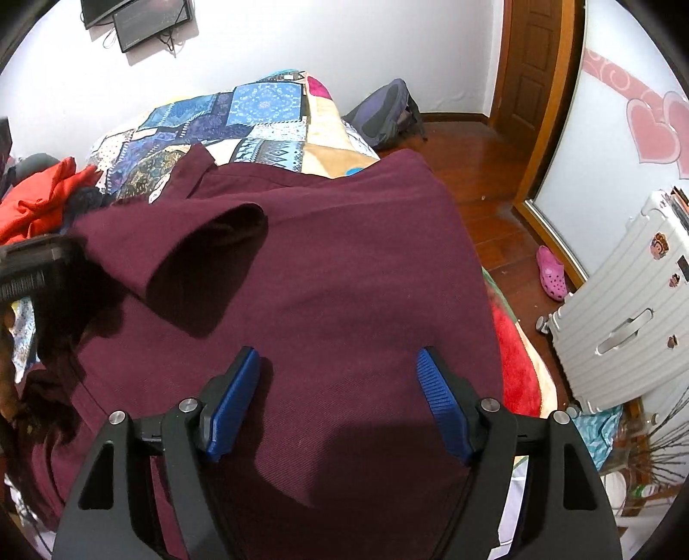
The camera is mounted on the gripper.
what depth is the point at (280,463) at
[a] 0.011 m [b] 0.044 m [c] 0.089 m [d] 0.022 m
[c] 0.089 m
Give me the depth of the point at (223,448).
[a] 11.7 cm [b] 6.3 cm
[b] 6.3 cm
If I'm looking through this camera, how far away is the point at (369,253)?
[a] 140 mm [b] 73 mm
[a] 140 mm
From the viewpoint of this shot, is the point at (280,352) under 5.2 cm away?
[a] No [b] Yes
[a] No
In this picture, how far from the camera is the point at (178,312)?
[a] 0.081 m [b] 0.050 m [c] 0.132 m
[c] 0.132 m
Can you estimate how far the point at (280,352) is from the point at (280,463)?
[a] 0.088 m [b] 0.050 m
[b] 0.050 m
